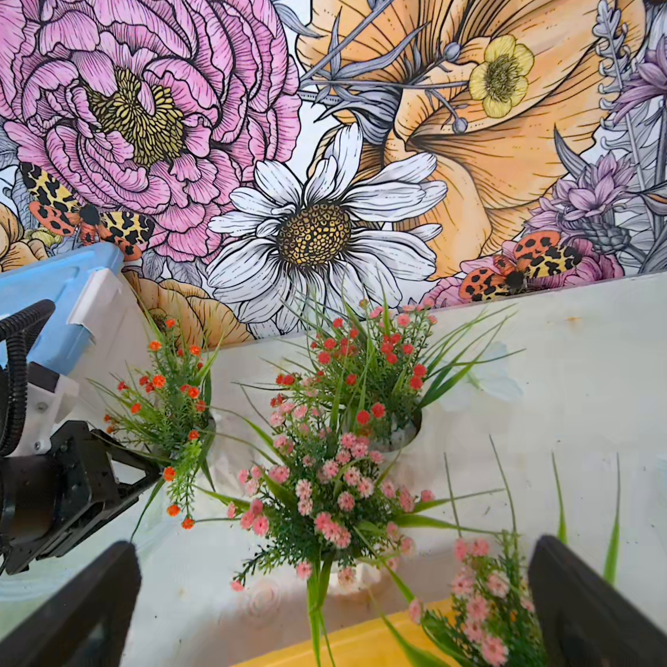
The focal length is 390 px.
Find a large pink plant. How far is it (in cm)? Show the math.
Position in the image: (135, 70)
Opposite edges: (0, 113), (297, 113)
Apparent span = 297 − 0 = 297 px
Physical span ≈ 31.2 cm
Distance = focal length × physical span ÷ apparent span = 390 × 31.2 ÷ 297 = 41.0 cm
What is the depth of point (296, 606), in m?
0.350
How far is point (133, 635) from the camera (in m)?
0.367
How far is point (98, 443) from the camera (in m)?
0.309
